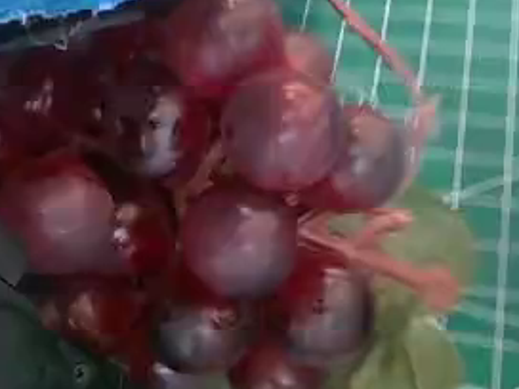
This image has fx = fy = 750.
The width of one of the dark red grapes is 16 millimetres.
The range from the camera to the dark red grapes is 106 millimetres.
